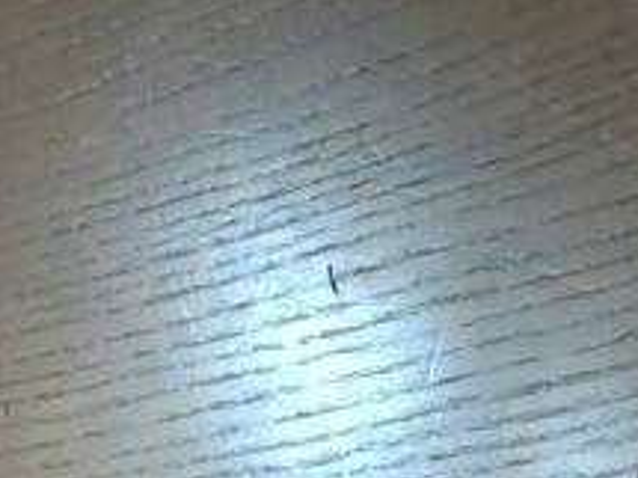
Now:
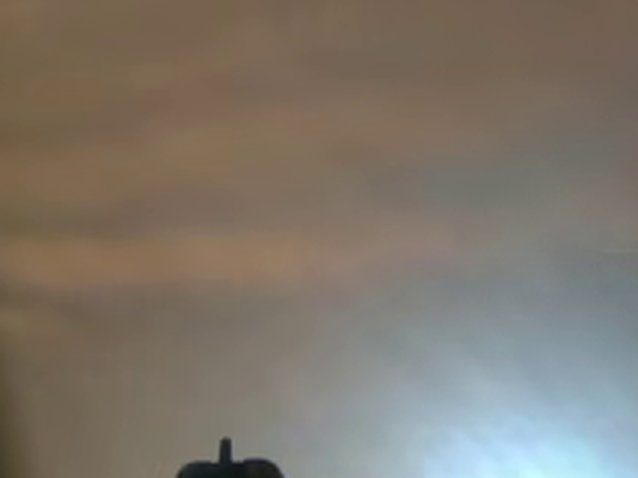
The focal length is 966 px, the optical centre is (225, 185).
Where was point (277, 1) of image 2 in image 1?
out of view
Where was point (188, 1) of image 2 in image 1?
out of view
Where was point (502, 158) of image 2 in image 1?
out of view
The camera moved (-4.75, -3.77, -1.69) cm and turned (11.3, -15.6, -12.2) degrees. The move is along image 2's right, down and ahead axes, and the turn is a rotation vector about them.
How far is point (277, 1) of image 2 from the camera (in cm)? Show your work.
Match in image 1: out of view, so can't triangulate
Estimated depth ≈ 21.8 cm
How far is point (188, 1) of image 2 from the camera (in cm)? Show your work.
Match in image 1: out of view, so can't triangulate
Estimated depth ≈ 23.1 cm
